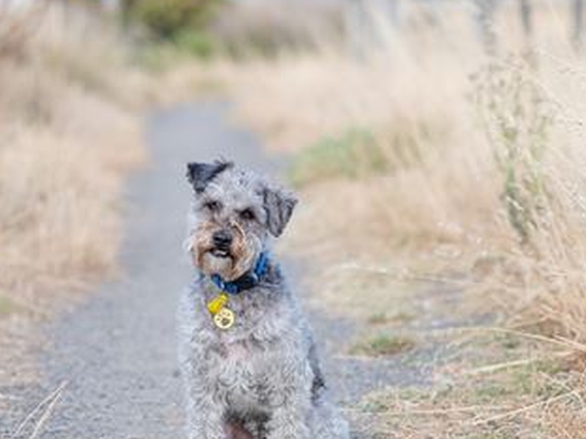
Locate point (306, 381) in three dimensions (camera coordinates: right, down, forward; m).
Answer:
(0.06, 0.68, 5.97)

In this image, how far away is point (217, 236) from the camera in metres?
5.83

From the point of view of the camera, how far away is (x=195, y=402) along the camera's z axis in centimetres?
600

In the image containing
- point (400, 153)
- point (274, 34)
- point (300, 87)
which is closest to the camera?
point (400, 153)

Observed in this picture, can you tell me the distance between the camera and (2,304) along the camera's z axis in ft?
31.5

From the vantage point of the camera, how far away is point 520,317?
7.55m

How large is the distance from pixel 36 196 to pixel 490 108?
4924 mm

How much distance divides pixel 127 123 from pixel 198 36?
15816mm

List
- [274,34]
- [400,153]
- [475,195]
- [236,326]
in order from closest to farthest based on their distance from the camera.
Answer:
[236,326], [475,195], [400,153], [274,34]

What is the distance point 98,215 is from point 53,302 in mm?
2920

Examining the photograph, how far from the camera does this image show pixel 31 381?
792 cm

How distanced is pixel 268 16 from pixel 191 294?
31.1 m

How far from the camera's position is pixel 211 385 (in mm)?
5991

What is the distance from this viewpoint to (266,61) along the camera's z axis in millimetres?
32419

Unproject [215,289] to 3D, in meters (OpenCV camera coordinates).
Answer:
(-0.33, 0.29, 6.00)

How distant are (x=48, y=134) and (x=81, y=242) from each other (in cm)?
465

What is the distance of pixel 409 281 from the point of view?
31.9 ft

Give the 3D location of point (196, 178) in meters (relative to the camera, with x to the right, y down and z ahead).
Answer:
(-0.42, -0.18, 6.19)

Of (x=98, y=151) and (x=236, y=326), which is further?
(x=98, y=151)

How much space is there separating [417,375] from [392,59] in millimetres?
8315

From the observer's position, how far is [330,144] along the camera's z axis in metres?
14.2

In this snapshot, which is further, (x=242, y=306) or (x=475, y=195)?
(x=475, y=195)

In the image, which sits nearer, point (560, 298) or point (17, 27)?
point (560, 298)
